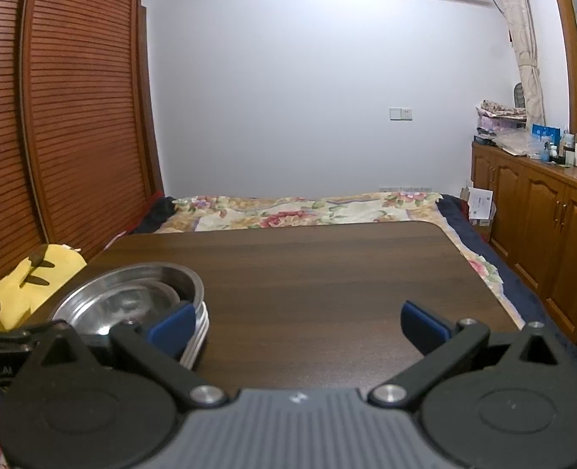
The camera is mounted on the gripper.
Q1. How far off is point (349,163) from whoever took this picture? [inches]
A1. 86.8 inches

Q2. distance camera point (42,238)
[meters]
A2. 0.812 meters

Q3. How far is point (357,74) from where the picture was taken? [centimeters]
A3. 195.5 centimeters

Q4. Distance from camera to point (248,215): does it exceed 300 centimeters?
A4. no

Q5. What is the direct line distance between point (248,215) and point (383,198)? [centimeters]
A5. 67.7 centimeters

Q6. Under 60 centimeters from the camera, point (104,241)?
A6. no

